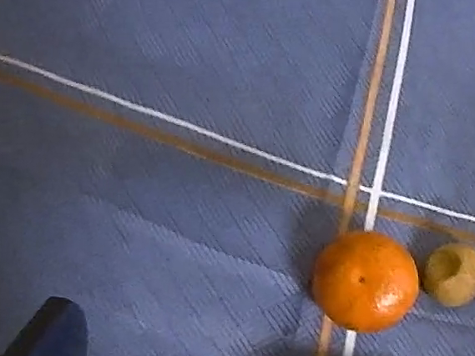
Comparing the tangerine at (367, 281) with the blue cloth at (159, 89), the nearer to the camera is the tangerine.
The breadth of the tangerine at (367, 281) is about 3.5 centimetres.
Between the blue cloth at (159, 89) and the tangerine at (367, 281), the distance is 11.1 centimetres.
